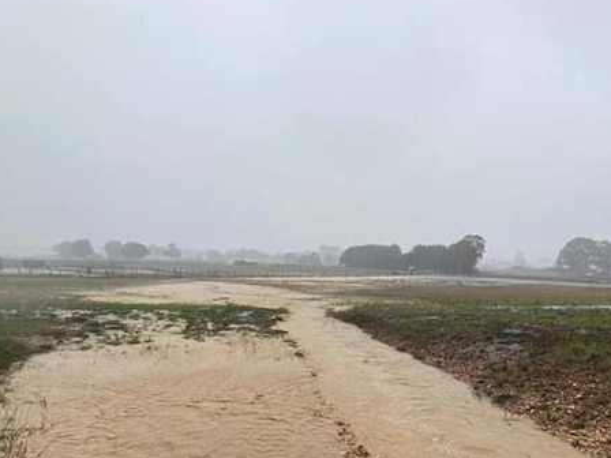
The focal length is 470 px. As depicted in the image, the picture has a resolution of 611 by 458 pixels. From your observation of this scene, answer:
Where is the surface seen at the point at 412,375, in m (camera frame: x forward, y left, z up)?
(11.61, -2.80, -3.79)

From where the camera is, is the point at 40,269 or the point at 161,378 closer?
the point at 161,378

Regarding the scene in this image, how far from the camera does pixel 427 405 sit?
913 cm

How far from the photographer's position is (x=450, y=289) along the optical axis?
4436 centimetres

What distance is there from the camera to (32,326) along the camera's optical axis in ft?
59.3

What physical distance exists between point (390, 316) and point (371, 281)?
4115 cm

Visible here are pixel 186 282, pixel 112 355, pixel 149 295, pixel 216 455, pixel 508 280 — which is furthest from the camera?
pixel 508 280

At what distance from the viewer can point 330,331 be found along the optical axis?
1886 cm

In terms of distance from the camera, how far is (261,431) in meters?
7.78

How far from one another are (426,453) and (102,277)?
2313 inches

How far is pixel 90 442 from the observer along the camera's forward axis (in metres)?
7.39

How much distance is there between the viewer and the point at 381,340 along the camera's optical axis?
16875 mm

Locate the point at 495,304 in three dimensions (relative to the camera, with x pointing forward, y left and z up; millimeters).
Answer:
(25126, -10875, -4324)

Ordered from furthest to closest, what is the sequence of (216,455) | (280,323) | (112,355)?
(280,323), (112,355), (216,455)

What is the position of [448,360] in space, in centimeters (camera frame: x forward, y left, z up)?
(1277, -412, -378)

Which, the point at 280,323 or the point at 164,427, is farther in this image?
the point at 280,323

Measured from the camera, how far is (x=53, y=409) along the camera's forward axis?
29.3 ft

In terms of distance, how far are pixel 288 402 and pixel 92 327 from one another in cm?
1169

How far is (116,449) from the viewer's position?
23.5 ft

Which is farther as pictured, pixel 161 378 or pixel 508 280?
pixel 508 280

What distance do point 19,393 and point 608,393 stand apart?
38.2ft

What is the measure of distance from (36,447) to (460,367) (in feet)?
30.6

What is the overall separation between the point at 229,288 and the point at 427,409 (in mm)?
37724
